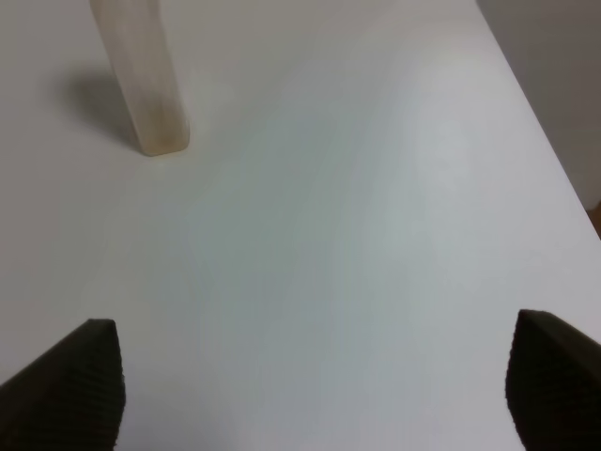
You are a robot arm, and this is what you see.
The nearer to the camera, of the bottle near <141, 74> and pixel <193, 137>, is the bottle near <141, 74>.
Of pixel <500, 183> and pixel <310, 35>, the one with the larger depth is pixel <310, 35>.
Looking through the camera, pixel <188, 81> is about 47.5 cm away.
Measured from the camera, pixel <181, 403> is 31.0 cm away.
